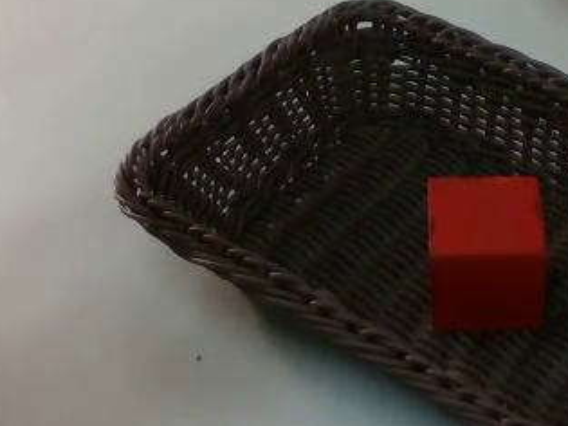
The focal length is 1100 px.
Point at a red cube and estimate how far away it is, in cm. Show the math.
Pixel: (487, 221)
Edge pixels: (486, 178), (490, 329)
Span in the image = sqrt((490 - 486)^2 + (329 - 178)^2) = 151 px
Physical span ≈ 6.8 cm
Distance from the camera = focal length * physical span / span in the image = 1100 * 6.8 / 151 = 49.5 cm
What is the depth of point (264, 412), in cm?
48.6
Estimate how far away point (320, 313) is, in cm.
44.7
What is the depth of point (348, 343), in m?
0.44
